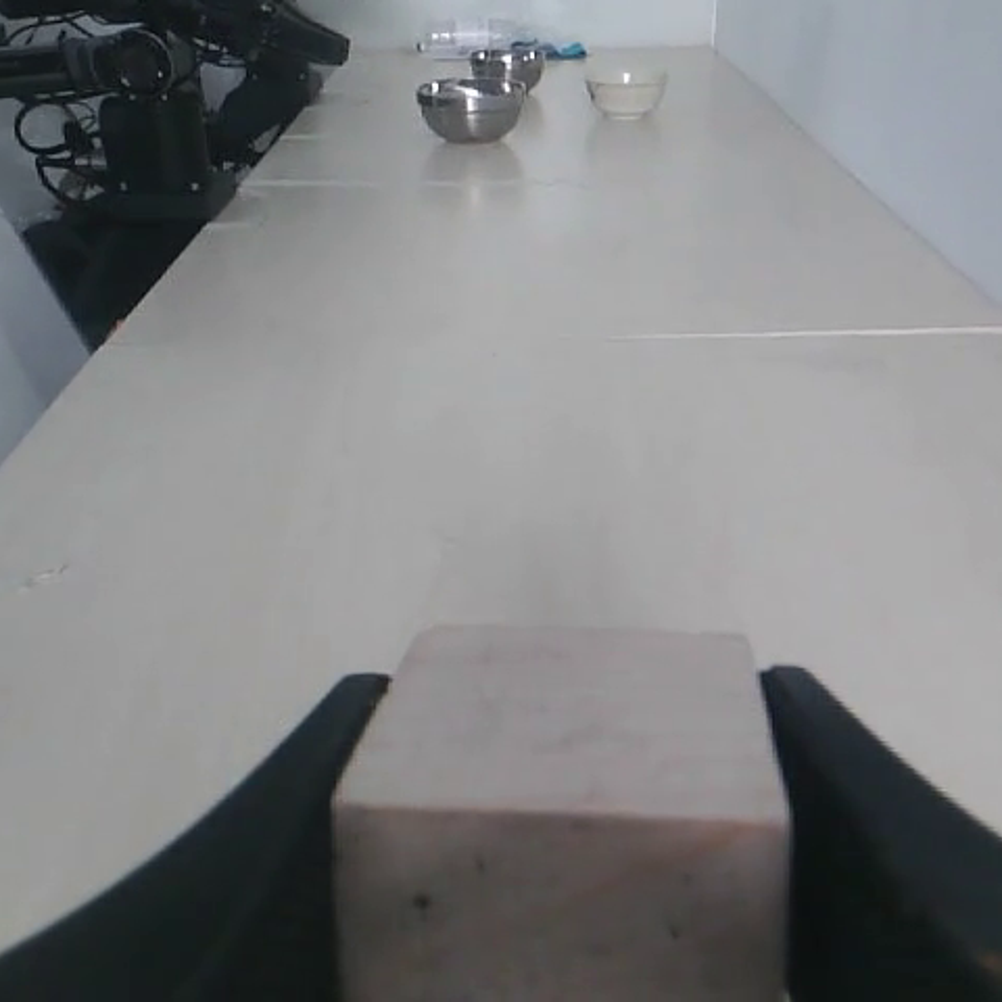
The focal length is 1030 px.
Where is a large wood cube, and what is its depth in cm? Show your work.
Location: (560, 815)
Edge pixels: (335, 815), (785, 815)
Size in pixels = 785 - 335 = 450 px
Real size ≈ 3.9 cm
Distance = focal length × real size / size in pixels = 1030 × 3.9 / 450 = 8.9 cm
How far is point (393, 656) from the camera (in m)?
0.482
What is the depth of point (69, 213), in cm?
121.0
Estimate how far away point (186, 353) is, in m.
0.777
